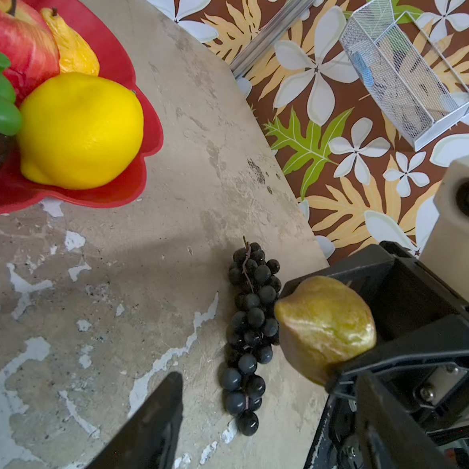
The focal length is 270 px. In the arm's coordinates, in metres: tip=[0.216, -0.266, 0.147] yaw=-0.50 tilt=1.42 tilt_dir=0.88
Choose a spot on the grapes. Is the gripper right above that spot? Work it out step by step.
Grapes: pixel (249, 331)
Where the gripper would land: (77, 461)
Gap right in the picture ≈ 0.100 m
Gap up in the picture ≈ 0.111 m
Picture right, in the arm's axes = (cos(yaw), sin(yaw)) = (cos(-0.50), sin(-0.50)) = (0.878, -0.479)
Picture up, in the arm's axes = (-sin(yaw), cos(yaw)) = (0.479, 0.878)
Move = gap right × picture right + gap up × picture up = 0.100 × (0.878, -0.479) + 0.111 × (0.479, 0.878) = (0.141, 0.050) m
Target = tip + move = (0.216, -0.266) + (0.141, 0.050) = (0.357, -0.216) m
Length of the move = √(0.141² + 0.050²) = 0.150 m
Lined up (within 0.02 m)? 0.150 ≥ 0.02, so no
